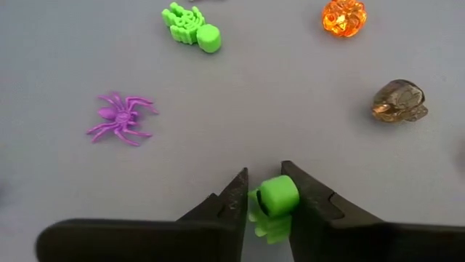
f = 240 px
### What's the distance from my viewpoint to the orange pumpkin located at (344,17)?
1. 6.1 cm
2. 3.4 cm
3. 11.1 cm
3

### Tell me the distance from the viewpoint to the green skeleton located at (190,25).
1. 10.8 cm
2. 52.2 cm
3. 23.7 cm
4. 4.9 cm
1

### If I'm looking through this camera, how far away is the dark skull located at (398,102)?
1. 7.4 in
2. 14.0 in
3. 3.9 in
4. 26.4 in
3

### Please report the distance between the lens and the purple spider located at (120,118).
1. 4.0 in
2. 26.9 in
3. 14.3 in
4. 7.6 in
1

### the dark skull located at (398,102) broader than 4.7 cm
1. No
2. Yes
1

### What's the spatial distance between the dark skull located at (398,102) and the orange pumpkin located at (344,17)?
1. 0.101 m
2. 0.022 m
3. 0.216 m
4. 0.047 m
4

